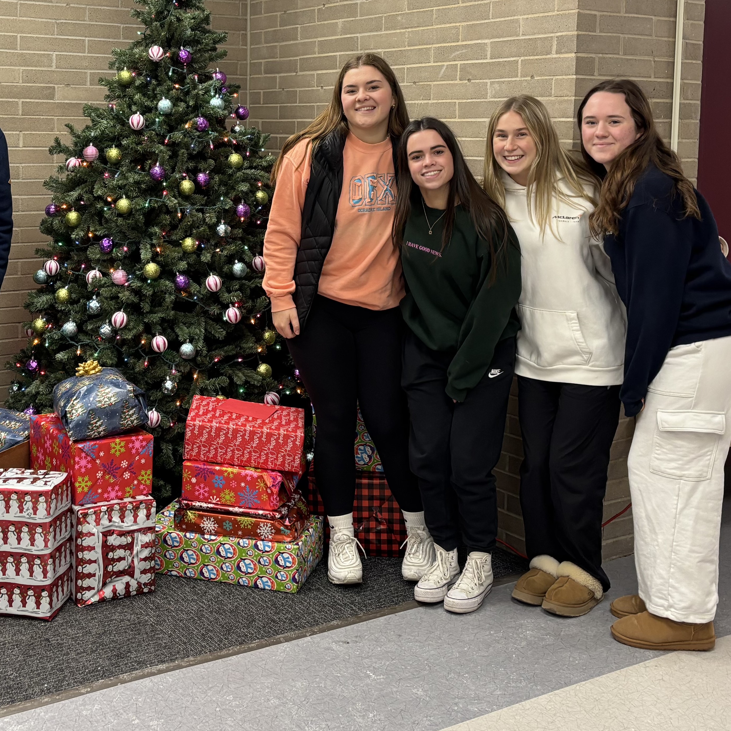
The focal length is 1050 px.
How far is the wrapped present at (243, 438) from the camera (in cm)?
335.9
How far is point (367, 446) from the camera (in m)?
3.598
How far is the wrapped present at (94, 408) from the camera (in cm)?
322.9
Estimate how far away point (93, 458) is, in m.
3.205
